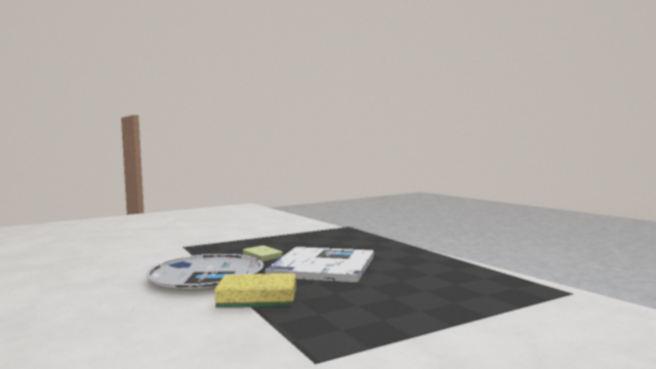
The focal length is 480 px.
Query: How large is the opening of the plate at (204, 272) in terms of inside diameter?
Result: around 16cm
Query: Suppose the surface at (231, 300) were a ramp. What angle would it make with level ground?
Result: around 89°
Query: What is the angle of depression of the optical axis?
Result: around 6°
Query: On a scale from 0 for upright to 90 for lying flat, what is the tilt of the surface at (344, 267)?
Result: around 90°
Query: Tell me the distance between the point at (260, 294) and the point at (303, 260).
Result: around 19cm
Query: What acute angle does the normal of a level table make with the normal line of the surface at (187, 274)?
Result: around 0°
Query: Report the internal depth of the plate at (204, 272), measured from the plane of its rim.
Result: around 1cm
